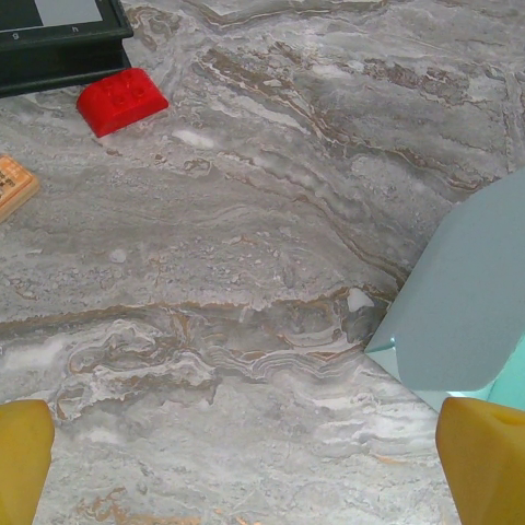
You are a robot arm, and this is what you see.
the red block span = 2.3 inches.
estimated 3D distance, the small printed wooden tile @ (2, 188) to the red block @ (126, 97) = 4.4 inches.
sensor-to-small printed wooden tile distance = 11.0 inches.
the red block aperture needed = 1.4 inches.
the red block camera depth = 12.6 inches.
